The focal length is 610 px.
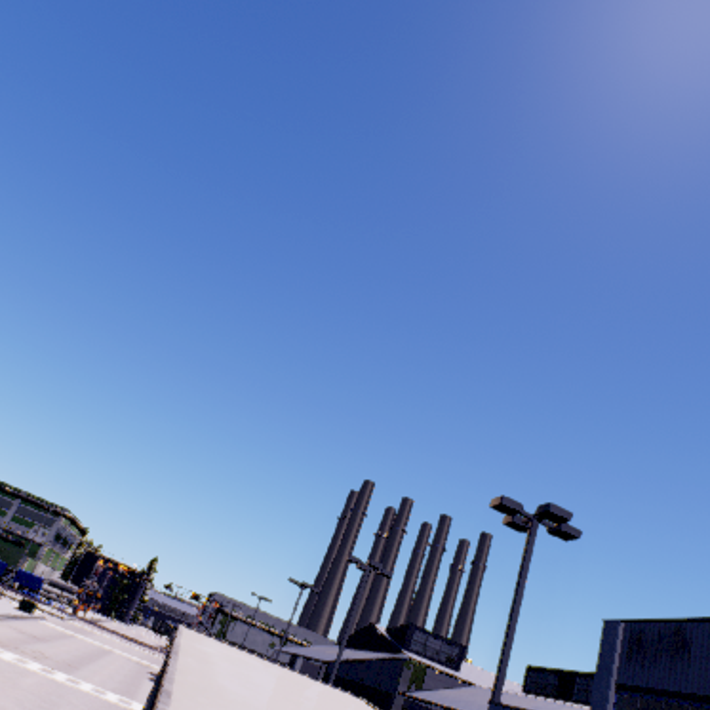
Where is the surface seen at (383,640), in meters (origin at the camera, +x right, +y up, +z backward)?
(2.30, -24.67, -51.00)

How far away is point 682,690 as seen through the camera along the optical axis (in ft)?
63.6

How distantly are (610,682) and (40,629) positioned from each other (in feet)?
153

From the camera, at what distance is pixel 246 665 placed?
6.31 m

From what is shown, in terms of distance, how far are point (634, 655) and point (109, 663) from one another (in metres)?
39.1

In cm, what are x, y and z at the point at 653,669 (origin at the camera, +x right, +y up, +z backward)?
(1026, -1094, -2085)

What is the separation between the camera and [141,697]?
111 ft

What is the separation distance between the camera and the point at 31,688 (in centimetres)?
2395

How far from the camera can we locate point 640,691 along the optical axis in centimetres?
2091

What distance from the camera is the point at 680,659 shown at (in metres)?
20.0

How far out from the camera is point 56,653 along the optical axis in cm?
3770

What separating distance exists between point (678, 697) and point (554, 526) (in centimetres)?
852

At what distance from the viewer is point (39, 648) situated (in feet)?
122

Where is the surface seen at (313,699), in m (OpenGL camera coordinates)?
(-0.42, -3.36, -5.71)

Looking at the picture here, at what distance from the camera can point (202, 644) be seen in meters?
6.61
